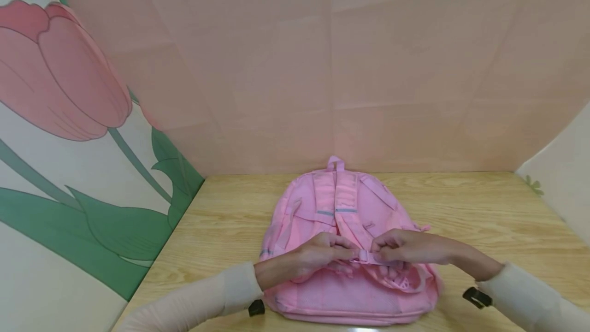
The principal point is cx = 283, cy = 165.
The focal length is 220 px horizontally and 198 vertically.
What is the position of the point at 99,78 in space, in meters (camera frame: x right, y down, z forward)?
(-0.402, -0.211, 0.478)

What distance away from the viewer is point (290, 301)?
41.7 cm

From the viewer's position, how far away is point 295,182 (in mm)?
687

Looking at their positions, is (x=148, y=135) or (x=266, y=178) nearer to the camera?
(x=148, y=135)

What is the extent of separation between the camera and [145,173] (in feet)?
1.922

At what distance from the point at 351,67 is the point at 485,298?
49.3 cm

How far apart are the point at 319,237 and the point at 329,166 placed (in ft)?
1.018

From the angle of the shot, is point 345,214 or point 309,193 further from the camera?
point 309,193

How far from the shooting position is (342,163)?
2.274 feet

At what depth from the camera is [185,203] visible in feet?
2.432

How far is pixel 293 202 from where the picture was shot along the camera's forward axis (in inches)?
24.54

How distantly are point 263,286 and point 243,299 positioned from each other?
1.45 inches

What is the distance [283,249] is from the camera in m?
0.484

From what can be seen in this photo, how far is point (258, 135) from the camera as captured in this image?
0.642 m

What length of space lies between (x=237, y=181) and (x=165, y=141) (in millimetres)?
277

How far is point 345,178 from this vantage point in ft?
2.166

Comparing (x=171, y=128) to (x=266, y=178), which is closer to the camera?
(x=171, y=128)

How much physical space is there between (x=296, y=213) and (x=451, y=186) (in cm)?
47.2

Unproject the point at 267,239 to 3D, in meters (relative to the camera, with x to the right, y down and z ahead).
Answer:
(-0.040, 0.205, 0.546)

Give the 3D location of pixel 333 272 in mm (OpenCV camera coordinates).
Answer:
(105, 252, 463)

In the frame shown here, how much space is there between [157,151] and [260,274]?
1.602ft

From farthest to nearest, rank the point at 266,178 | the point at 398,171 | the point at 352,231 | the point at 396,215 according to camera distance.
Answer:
the point at 266,178, the point at 398,171, the point at 396,215, the point at 352,231

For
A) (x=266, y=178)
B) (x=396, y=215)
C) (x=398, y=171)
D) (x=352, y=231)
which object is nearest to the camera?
(x=352, y=231)
